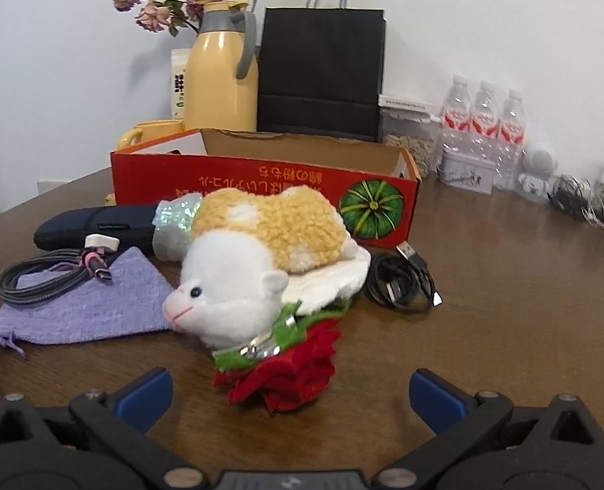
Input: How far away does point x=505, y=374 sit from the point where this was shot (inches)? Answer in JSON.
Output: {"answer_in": 7.6}
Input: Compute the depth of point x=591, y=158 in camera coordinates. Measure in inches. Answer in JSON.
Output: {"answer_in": 25.3}
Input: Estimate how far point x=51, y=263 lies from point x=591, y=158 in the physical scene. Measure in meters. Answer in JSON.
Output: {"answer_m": 1.004}
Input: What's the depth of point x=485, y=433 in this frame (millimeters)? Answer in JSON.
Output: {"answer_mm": 66}
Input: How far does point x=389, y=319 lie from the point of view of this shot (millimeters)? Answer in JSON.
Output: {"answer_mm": 240}
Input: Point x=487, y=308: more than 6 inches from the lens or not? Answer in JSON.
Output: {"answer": true}
